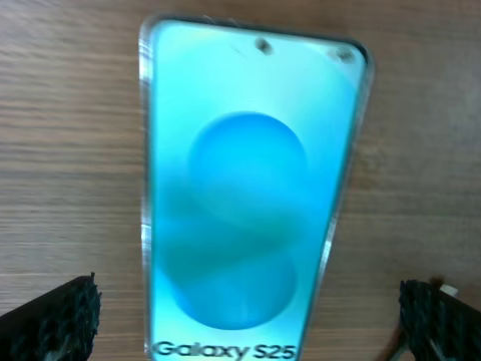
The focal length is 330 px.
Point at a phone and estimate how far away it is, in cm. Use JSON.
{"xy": [254, 95], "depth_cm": 10.4}
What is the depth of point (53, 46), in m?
0.101
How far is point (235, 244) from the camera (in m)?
0.125
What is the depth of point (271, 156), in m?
0.113
